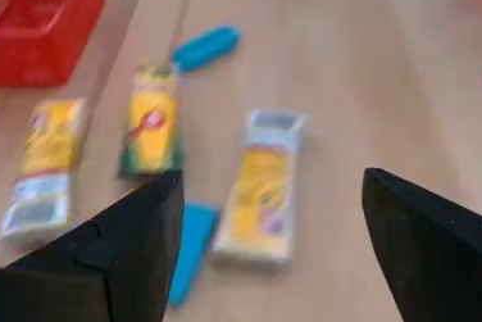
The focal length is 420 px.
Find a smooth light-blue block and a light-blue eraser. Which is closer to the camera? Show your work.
Smooth light-blue block: pixel (214, 42), depth ≈ 33.1 cm
Light-blue eraser: pixel (200, 216), depth ≈ 22.4 cm
Compare the depths: 22.4 < 33.1
Closer: light-blue eraser
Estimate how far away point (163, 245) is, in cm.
8.5
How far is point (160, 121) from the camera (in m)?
0.26
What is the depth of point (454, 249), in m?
0.07
